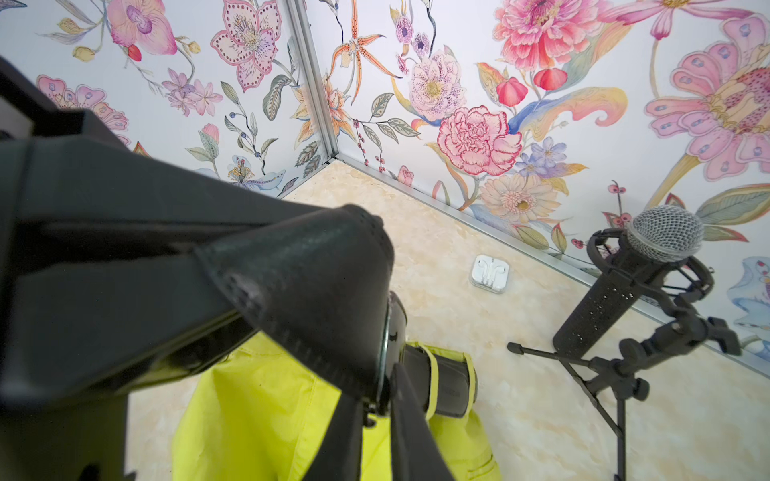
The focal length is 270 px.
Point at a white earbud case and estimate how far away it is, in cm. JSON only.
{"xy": [489, 273], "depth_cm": 47.5}
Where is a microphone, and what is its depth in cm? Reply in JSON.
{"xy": [625, 292], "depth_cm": 28.8}
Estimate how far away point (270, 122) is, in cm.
67.9
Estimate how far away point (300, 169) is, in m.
0.811
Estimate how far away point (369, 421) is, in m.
0.084
